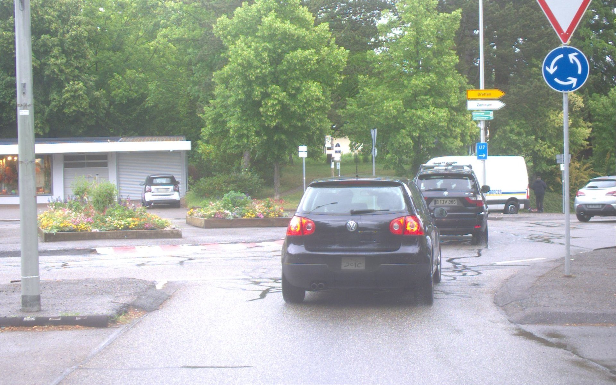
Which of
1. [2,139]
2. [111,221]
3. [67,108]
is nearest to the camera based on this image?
[111,221]

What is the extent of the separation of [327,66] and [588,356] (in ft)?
135

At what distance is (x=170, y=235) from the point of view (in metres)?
24.7

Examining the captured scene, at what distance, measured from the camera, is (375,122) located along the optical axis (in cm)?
5236

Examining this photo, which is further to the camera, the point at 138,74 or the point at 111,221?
the point at 138,74

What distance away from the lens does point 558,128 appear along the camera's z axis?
56.1 metres

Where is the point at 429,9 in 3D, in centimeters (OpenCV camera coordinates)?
(591, -847, 5247)

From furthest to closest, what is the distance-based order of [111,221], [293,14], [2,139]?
[2,139], [293,14], [111,221]

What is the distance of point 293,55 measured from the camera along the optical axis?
164 ft

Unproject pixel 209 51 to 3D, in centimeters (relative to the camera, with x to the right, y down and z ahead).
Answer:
(-539, -760, 6134)

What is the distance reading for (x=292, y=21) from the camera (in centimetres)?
4949

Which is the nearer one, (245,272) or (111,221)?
(245,272)

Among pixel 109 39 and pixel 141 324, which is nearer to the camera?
pixel 141 324

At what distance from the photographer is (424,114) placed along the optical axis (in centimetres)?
5093

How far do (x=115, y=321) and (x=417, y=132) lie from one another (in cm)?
4085

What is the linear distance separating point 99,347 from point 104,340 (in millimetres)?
469

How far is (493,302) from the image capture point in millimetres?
12560

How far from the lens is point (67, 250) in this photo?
22.3 meters

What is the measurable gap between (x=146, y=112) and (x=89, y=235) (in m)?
48.6

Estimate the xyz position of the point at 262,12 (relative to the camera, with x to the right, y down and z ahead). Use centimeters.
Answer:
(-192, -779, 4898)

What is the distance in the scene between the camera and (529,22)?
56.3 meters

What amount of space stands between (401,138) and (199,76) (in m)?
26.3

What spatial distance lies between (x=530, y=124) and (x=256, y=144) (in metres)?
14.7
